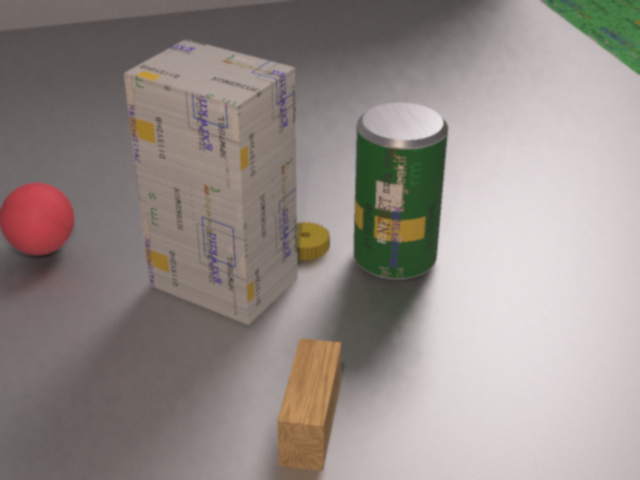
**Question:** The gear seen at [312, 241] or the box seen at [216, 176]: which one is nearer the camera? Reply in plain English.
**Answer:** The box.

**Question:** camera to the can seen at [398, 189] distance pls
Give it in centimeters. Reply in plain English.
**Answer:** I'd say 69.2 cm.

**Question:** Now determine: the ball seen at [36, 218] or the surface at [407, 421], which is farther from the camera? Reply in plain English.
**Answer:** The ball seen at [36, 218].

**Question:** Compare the depth of the surface at [415, 267] and the surface at [561, 24]. Which is farther? Reply in plain English.
**Answer:** It's the surface at [561, 24].

